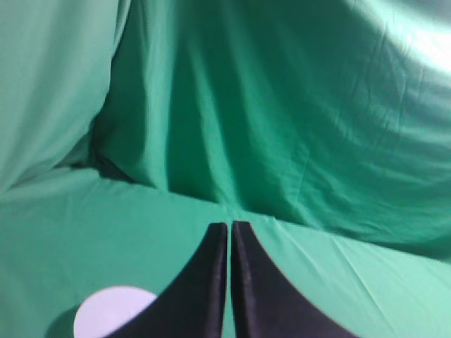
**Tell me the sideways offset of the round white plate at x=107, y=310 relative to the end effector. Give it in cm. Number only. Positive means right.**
-12.5

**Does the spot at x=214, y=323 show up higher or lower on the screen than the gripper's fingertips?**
lower

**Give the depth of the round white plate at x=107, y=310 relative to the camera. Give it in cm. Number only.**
36.0

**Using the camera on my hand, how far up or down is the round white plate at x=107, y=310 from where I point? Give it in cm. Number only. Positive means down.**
20.3

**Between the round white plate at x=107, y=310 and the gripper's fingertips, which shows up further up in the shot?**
the gripper's fingertips

